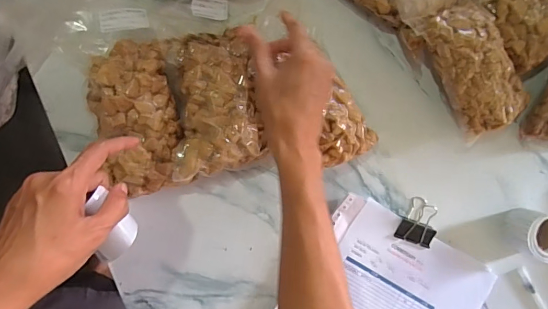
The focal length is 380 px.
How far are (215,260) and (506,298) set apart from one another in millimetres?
395

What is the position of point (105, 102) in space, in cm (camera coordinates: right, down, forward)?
(-17.1, -5.5, 40.1)

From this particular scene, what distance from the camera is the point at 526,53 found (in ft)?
1.470

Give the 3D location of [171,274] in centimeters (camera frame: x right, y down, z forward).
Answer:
(-12.2, 14.3, 48.7)

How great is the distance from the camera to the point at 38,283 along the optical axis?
0.280 metres

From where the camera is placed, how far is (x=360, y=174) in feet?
1.630

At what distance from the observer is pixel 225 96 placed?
0.412 metres

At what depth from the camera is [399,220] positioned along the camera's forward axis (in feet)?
1.588

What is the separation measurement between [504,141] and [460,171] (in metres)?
0.076

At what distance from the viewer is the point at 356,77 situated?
0.486 meters

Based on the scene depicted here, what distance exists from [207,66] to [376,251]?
310 millimetres

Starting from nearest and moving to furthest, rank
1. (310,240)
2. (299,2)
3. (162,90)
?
1. (310,240)
2. (162,90)
3. (299,2)

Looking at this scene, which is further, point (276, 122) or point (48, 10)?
point (48, 10)

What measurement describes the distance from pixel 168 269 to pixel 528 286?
48.2cm

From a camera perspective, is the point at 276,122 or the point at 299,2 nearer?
the point at 276,122

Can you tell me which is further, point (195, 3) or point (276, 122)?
point (195, 3)

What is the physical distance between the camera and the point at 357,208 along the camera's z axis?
1.571 feet

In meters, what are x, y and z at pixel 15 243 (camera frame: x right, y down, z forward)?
(-0.174, 0.059, 0.277)

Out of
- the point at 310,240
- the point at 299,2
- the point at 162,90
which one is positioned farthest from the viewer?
the point at 299,2

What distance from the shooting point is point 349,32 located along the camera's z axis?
1.578 feet

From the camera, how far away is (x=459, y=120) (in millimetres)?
472

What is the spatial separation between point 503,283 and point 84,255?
0.506 m

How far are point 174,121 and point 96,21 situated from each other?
0.135 meters
